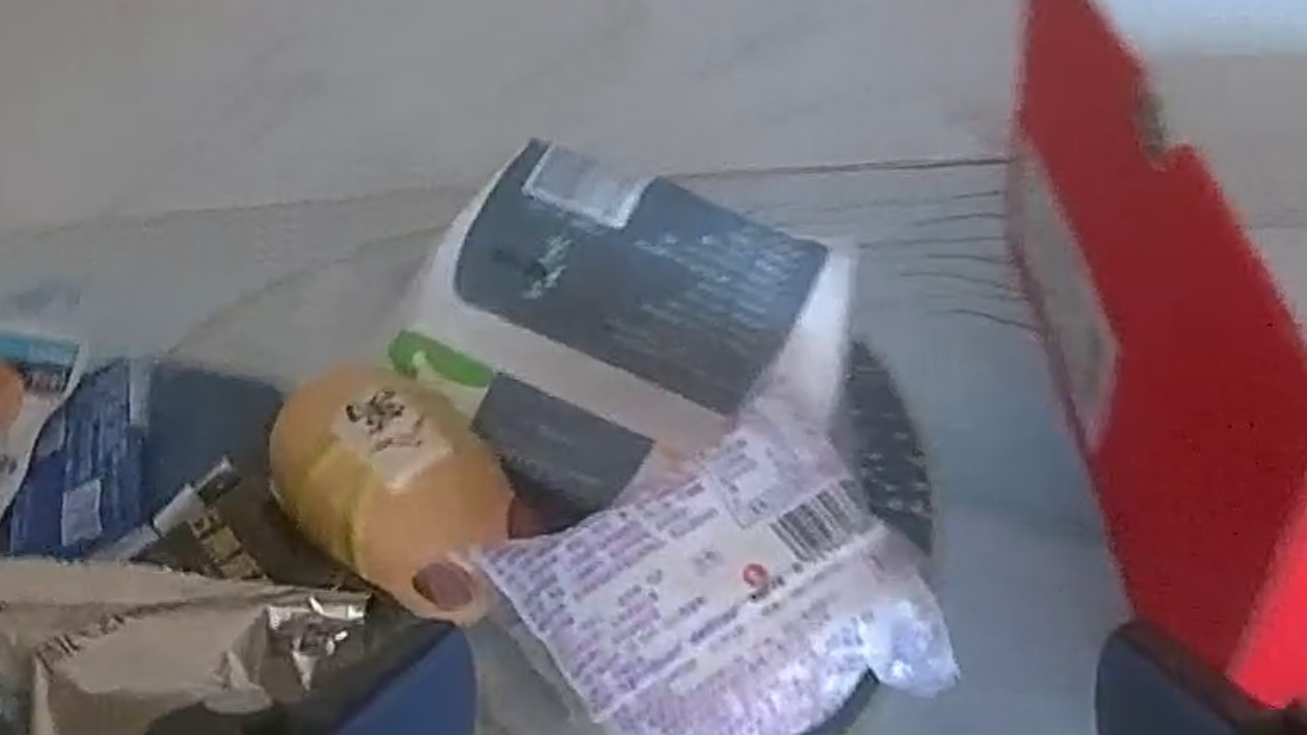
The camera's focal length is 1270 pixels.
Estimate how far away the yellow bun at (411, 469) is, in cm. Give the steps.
Real size ≈ 4.4 cm
Edge pixels: (347, 566), (454, 406)
Apparent size = √((454 - 347)² + (566 - 406)²) = 192 px
Depth = focal length × real size / apparent size = 1270 × 4.4 / 192 = 29.1 cm
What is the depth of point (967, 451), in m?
0.334
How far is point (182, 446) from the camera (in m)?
0.336
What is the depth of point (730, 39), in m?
0.514
